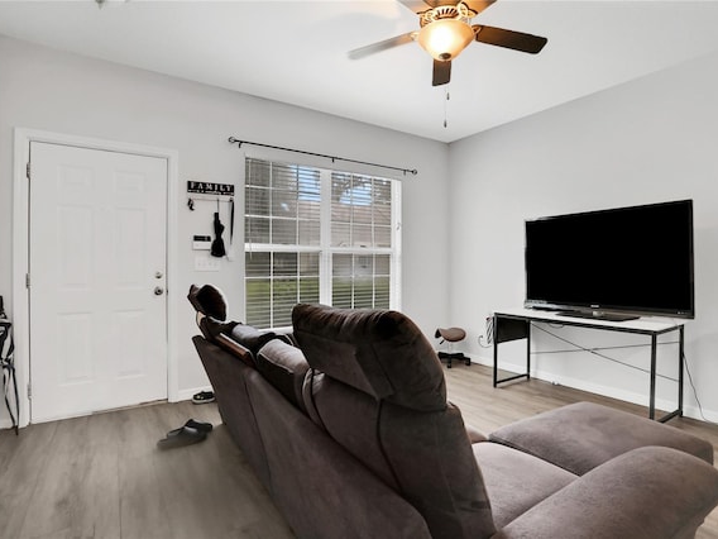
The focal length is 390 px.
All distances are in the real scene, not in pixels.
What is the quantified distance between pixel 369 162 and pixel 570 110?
2.06 m

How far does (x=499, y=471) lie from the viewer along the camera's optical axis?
1347 mm

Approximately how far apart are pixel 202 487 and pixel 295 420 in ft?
4.13

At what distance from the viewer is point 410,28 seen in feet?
8.68

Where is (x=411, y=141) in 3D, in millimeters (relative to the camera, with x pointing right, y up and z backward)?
(639, 1553, -4761)

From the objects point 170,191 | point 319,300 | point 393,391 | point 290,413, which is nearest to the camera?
point 393,391

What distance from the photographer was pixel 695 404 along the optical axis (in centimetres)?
293

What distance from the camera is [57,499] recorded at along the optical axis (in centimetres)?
199

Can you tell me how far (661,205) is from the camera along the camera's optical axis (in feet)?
9.35

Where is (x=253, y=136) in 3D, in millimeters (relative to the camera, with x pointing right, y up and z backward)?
(-987, 1252, -3736)

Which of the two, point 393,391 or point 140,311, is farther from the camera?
point 140,311

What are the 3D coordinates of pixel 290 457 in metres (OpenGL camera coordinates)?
(-0.23, -0.62, -1.31)

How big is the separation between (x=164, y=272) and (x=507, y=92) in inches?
133

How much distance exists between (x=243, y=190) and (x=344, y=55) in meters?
1.49

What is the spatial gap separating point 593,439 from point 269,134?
3.50m

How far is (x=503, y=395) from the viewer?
352 cm

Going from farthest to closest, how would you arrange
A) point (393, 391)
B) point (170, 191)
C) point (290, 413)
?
point (170, 191)
point (290, 413)
point (393, 391)

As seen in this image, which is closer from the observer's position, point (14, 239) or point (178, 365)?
point (14, 239)

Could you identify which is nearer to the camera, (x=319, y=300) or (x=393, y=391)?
(x=393, y=391)

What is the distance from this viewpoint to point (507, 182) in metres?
4.32

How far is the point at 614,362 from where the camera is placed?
3398 millimetres

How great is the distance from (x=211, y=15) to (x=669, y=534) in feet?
10.5

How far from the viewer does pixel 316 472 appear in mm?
1088
